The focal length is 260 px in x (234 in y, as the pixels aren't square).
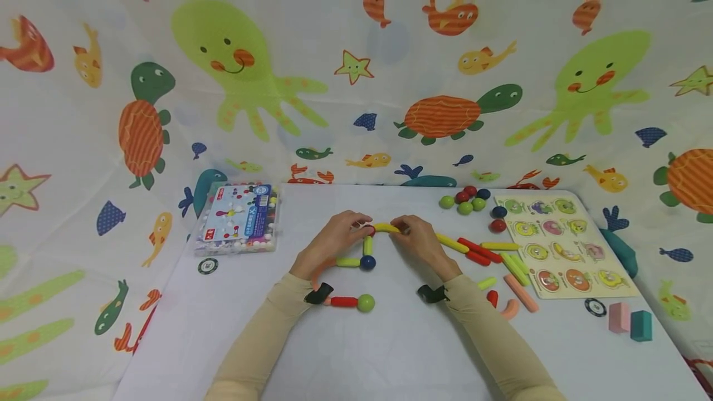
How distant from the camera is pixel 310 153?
2.020 ft

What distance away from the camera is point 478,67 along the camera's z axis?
16.99 inches

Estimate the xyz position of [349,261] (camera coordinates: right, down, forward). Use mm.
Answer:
(-28, 143, 561)

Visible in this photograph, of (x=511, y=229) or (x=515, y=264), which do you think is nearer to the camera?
(x=515, y=264)

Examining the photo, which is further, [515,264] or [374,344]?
[515,264]

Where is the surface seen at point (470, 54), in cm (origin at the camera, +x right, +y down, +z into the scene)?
(17.3, -26.0, 41.7)

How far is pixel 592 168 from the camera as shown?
2.168ft

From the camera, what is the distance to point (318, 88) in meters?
0.462

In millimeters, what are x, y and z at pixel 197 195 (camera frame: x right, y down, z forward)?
(-400, -15, 630)

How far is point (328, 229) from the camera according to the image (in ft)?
1.610

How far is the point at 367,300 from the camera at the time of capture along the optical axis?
1.659 ft

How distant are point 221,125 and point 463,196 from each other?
60.3 centimetres

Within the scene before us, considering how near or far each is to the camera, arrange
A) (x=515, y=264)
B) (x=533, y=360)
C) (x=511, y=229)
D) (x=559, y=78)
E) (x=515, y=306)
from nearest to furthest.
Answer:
(x=533, y=360), (x=559, y=78), (x=515, y=306), (x=515, y=264), (x=511, y=229)

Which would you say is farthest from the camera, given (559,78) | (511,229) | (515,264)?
(511,229)

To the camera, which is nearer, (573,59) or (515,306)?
(573,59)

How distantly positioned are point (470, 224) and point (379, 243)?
235mm

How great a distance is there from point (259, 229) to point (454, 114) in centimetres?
48.7

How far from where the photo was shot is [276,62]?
424 millimetres

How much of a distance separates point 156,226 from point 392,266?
47.0 cm

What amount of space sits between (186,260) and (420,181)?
601 mm

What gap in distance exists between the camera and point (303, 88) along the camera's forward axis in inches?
18.21

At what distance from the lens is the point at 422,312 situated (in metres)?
0.519

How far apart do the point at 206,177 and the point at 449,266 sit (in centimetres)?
62.0
